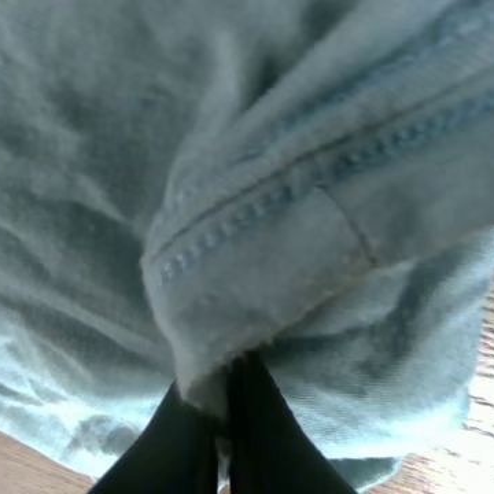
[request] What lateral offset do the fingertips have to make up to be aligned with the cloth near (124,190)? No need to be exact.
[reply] 3 centimetres left
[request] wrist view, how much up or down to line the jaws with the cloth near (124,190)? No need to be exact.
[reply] 3 centimetres up
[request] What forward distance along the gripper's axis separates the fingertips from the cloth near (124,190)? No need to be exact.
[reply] 4 centimetres
